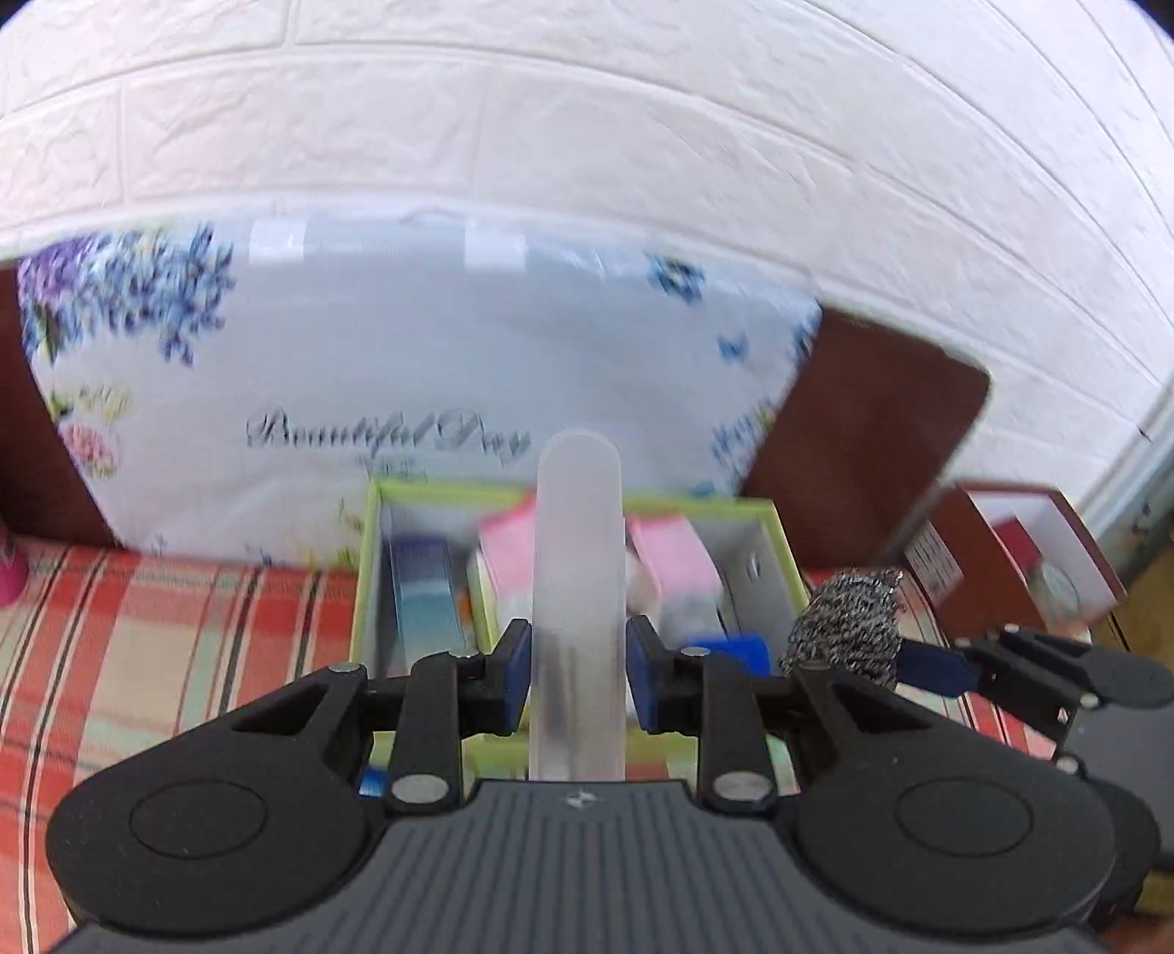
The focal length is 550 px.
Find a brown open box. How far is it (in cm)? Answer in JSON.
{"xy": [1028, 558], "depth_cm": 49.3}
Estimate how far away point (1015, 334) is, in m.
0.331
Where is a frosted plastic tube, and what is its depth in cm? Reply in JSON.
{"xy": [577, 558], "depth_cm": 14.8}
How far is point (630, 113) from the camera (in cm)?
21.1
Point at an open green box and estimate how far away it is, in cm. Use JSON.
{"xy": [780, 544], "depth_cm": 36.6}
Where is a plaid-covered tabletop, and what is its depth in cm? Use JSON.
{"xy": [147, 630], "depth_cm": 29.6}
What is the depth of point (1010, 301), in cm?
30.8
